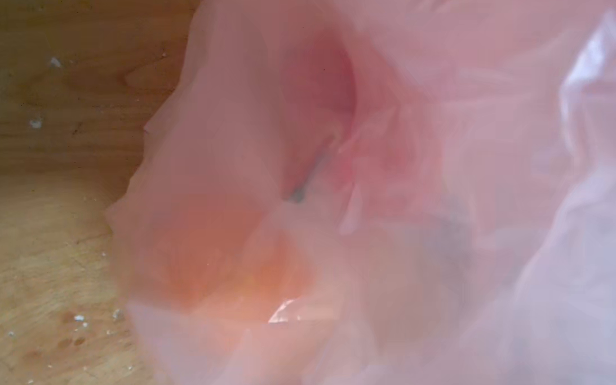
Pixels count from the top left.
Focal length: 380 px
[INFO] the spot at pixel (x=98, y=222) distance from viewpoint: 21.2 cm
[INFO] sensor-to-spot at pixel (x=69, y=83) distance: 21.1 cm
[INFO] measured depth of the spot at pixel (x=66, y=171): 20.9 cm
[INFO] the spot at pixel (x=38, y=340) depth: 20.2 cm
